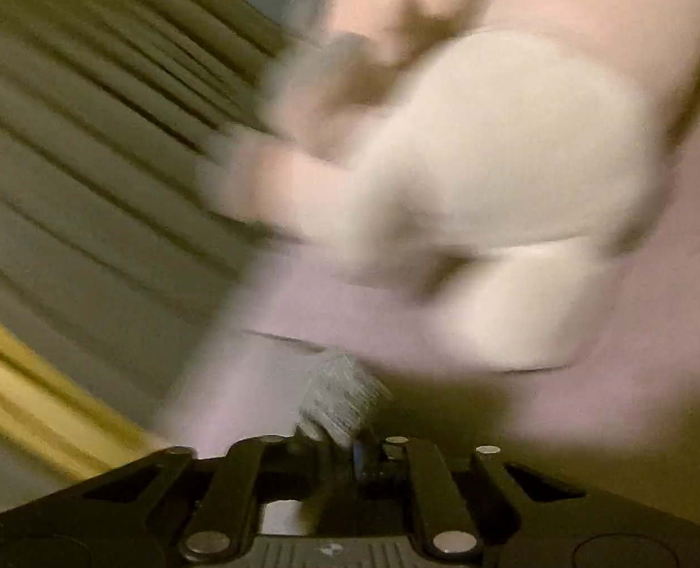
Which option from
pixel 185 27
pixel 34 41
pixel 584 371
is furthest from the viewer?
pixel 185 27

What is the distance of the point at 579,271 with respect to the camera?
0.589 feet

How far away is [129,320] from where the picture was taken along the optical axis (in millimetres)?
1139

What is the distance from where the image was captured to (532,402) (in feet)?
0.580

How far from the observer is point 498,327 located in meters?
0.188

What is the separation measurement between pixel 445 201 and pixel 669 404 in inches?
5.41

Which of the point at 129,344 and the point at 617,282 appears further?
the point at 129,344

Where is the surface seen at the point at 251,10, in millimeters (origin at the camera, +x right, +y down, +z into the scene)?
(-357, -1054, 1316)

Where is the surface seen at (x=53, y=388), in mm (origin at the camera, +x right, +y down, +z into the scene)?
(-897, 296, 1008)

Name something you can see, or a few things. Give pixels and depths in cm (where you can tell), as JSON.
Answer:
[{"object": "pants", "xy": [340, 399]}, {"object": "big white plush toy", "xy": [483, 195], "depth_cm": 18.6}]

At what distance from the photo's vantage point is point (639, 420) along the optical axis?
132mm

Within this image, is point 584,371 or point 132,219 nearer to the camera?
point 584,371

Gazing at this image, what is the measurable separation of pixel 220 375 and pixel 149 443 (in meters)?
0.868

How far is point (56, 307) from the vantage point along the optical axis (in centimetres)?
102.1

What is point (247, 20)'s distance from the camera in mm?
1312

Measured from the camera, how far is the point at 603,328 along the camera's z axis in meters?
0.170

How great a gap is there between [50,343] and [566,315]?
1300mm

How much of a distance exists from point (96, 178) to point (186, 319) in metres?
0.534
